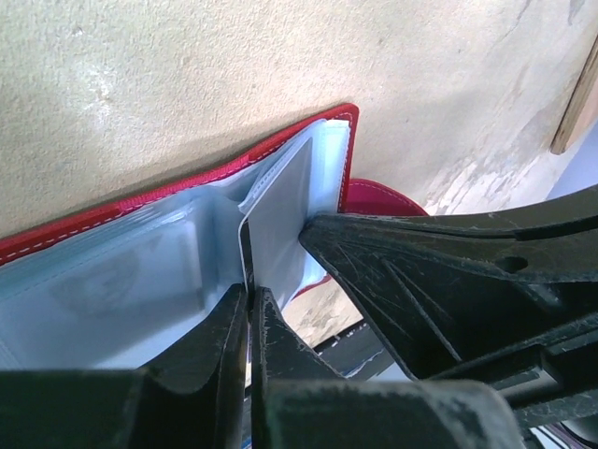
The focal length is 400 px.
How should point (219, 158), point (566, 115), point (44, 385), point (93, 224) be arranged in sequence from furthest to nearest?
1. point (566, 115)
2. point (219, 158)
3. point (93, 224)
4. point (44, 385)

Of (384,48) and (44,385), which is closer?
(44,385)

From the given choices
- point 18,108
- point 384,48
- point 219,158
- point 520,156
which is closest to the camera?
point 18,108

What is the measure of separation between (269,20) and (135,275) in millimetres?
85

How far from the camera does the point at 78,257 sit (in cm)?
10.3

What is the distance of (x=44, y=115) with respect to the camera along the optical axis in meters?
0.087

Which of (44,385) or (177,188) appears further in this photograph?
(177,188)

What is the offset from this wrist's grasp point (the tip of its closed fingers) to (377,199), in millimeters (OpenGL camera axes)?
(56, 38, -54)

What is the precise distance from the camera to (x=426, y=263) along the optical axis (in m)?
0.155

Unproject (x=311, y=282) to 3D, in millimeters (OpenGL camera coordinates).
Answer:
(6, -29, -201)

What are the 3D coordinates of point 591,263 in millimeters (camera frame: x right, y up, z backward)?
(88, -12, -125)

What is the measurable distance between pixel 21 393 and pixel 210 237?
10.3 centimetres

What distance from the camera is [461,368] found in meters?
0.154

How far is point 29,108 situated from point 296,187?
9.1 centimetres

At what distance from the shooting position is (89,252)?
105mm

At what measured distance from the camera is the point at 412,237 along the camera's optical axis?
157 millimetres

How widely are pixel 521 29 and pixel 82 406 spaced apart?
0.286 meters

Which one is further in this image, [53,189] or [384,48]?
[384,48]

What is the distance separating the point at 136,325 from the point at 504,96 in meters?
0.272

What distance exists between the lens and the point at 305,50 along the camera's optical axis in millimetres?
132

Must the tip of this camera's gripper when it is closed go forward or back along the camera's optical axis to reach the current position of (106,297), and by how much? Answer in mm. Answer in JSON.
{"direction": "back", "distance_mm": 34}

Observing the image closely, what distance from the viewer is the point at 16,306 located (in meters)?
0.095

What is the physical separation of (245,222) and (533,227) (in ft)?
0.338

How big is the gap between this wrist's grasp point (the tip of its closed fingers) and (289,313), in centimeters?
9.0

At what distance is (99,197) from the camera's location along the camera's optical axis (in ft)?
0.354

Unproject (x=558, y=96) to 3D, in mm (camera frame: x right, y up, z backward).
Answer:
(230, 114, -371)

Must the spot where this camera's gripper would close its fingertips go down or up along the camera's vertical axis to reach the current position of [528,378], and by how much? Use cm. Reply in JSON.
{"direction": "down", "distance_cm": 2.6}
